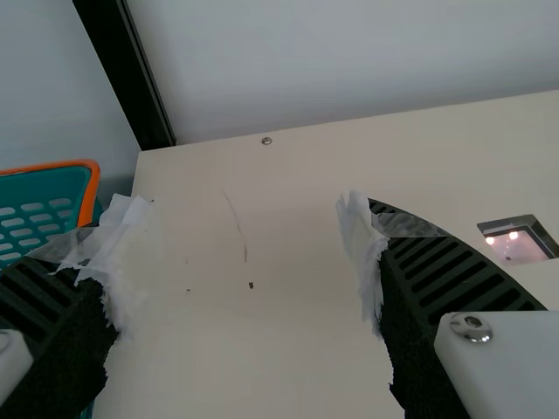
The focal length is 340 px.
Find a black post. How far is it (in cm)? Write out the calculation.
Position in the image: (131, 78)
Edge pixels: (109, 79), (147, 62)
Apparent span = sqrt((147 - 109)**2 + (79 - 62)**2) = 42 px
Actual span ~ 4.5 cm
Distance = focal length * actual span / apparent span = 340 * 4.5 / 42 = 36.4 cm
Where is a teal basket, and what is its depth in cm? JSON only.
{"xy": [39, 213], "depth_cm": 39.1}
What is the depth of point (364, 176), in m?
0.393
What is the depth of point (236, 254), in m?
0.334
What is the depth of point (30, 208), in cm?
38.7
